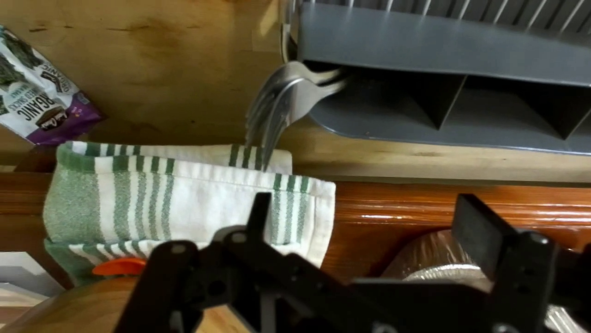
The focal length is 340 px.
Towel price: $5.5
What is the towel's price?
$5.5

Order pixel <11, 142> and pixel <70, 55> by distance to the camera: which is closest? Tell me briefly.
Pixel <70, 55> is in front.

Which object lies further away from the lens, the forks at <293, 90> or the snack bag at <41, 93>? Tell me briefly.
The snack bag is the more distant one.

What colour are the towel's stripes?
Green

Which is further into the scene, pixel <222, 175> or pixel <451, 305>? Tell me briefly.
Looks like pixel <222, 175>.

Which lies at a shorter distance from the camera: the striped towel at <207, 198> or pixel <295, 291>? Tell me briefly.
Pretty sure it's pixel <295, 291>.

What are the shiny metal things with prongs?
They are forks.

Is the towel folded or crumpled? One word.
Folded

